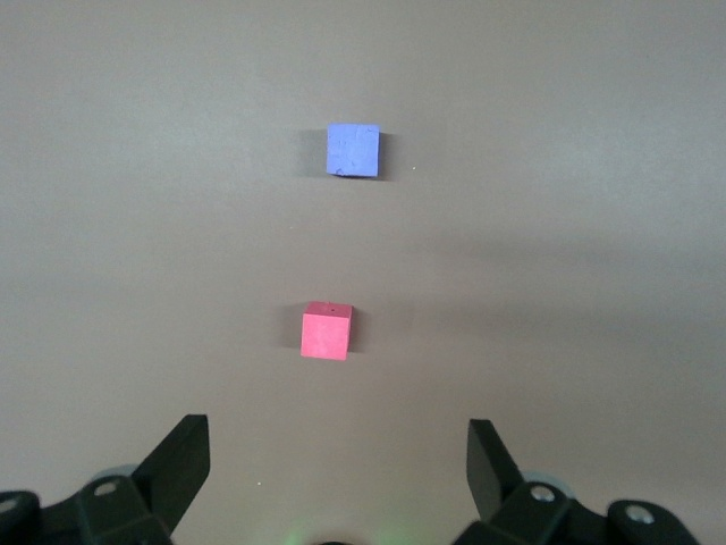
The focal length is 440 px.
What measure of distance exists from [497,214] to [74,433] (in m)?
0.718

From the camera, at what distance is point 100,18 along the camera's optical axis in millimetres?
556

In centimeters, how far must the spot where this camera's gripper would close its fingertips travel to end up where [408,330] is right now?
47.4

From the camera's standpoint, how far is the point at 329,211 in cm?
60.1

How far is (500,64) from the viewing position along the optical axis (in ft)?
1.827

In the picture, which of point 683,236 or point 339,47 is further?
point 683,236

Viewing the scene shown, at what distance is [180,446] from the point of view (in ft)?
0.420

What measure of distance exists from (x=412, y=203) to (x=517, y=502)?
0.516m

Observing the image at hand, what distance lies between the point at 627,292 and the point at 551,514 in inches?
24.04

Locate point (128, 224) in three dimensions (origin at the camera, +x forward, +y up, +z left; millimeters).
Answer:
(610, 74, 332)

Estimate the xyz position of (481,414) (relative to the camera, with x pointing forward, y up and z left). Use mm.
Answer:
(656, -206, -172)

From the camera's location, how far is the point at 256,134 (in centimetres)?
58.2

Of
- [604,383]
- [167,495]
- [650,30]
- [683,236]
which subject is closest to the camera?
[167,495]

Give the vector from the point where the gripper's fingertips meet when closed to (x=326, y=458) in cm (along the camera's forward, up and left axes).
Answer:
(51.4, -21.7, 5.2)

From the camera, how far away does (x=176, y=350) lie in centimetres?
64.7

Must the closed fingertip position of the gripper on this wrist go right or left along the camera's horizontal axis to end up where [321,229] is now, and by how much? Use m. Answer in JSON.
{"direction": "left", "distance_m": 0.051}

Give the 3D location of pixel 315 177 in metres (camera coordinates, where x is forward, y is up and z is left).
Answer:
(0.592, 0.134, 0.068)

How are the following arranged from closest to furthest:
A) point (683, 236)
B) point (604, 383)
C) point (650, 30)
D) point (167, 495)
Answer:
1. point (167, 495)
2. point (650, 30)
3. point (683, 236)
4. point (604, 383)

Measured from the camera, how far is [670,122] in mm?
566

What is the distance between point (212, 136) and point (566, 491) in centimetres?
73.9

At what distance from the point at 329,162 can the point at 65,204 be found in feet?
1.260

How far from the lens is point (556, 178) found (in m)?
0.584

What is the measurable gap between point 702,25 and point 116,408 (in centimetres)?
95.8

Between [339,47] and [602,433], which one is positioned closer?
[339,47]

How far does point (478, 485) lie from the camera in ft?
0.436

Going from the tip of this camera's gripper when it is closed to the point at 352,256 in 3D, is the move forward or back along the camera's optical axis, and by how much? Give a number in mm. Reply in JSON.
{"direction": "forward", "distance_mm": 448}
